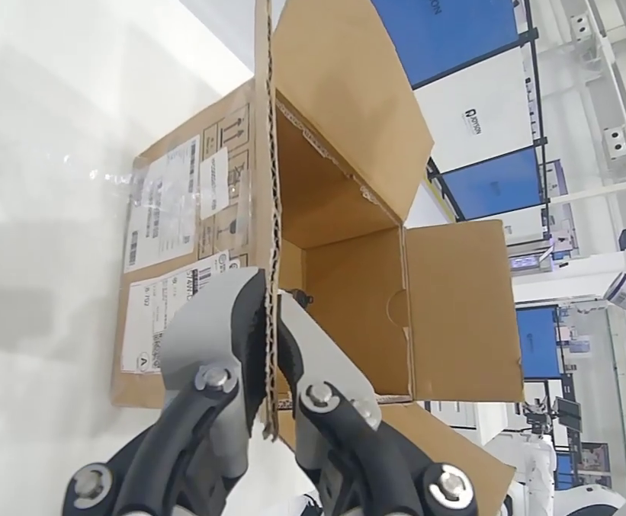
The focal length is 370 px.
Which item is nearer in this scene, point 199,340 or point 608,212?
point 199,340

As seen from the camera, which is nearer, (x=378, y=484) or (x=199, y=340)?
(x=378, y=484)

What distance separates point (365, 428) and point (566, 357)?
7.487 m

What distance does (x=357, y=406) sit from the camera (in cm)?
8.4

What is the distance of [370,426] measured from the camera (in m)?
0.079

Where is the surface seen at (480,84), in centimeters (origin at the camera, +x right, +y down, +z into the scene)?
(131.8, -137.4, 314.9)

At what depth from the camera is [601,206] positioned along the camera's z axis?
5.729 meters

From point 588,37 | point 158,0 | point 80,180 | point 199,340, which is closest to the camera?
point 199,340

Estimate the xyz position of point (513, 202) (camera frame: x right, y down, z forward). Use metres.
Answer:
(2.463, -0.676, 4.843)

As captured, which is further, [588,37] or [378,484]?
[588,37]

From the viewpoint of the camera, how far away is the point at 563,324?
6.254 meters

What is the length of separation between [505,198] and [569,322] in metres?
2.946

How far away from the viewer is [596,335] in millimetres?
5981

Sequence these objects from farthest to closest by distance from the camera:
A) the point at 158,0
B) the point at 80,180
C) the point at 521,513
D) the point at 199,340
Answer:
the point at 521,513 → the point at 158,0 → the point at 80,180 → the point at 199,340

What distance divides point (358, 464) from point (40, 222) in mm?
304

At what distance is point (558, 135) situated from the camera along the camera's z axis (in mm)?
5656

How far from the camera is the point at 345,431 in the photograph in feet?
0.251

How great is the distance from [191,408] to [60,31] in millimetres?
387

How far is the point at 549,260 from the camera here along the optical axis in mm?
5872

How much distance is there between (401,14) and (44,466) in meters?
3.037

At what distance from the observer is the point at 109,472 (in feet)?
0.210

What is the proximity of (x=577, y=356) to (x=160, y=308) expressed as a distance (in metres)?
7.385

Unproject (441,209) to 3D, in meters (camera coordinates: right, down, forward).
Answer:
(1.563, -0.576, 4.739)
